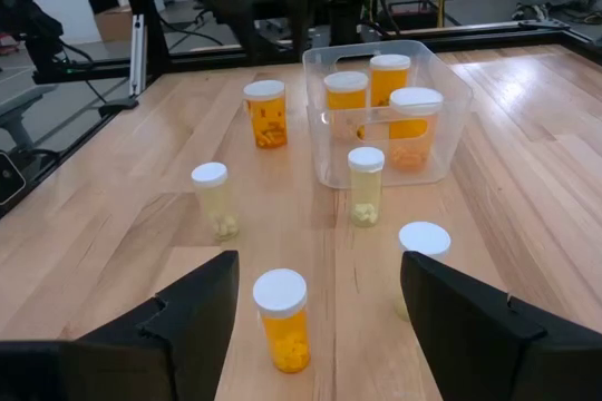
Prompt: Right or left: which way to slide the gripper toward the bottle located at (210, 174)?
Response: left

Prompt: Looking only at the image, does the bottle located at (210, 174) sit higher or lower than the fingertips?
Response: higher

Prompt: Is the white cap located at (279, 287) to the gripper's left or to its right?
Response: left

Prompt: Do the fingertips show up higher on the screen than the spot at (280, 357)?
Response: yes

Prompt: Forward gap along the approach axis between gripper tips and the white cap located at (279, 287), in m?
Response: 0.046

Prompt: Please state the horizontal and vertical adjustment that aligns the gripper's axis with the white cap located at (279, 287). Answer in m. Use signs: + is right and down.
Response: -0.016, 0.040

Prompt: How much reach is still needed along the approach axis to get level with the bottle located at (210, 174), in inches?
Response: 6.2

